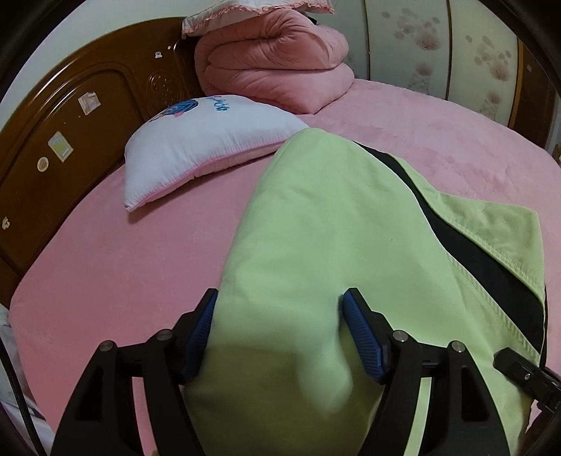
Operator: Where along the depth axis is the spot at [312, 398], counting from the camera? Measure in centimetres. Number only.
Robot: 7.8
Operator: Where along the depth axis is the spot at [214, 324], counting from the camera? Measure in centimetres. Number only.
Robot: 9.3
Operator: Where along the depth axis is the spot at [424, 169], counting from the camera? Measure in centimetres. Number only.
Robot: 35.0
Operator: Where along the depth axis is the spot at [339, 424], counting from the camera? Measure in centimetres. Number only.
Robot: 7.1
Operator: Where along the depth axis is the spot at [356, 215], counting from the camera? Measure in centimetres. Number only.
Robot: 15.3
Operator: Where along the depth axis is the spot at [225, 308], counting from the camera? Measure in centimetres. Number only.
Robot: 9.7
